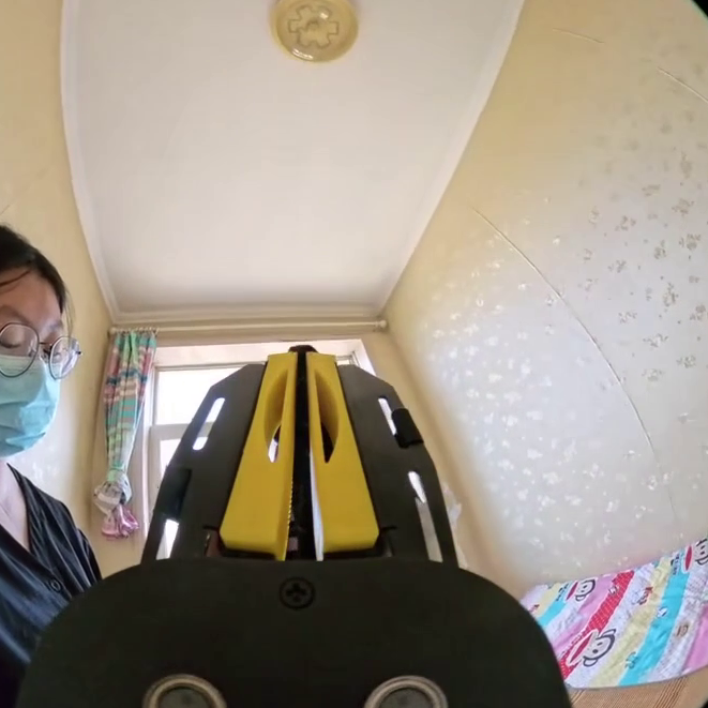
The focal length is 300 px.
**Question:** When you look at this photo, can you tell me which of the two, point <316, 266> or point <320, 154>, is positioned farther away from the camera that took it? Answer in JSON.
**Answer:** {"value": "point <316, 266>"}

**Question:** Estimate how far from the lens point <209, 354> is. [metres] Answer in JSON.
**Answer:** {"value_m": 2.16}

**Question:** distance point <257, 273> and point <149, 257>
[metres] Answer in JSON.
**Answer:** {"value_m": 0.82}

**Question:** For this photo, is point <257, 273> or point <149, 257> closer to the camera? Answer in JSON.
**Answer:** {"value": "point <149, 257>"}

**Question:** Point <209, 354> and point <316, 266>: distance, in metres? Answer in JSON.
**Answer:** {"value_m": 1.10}

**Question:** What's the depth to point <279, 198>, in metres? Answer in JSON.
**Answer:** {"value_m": 1.76}

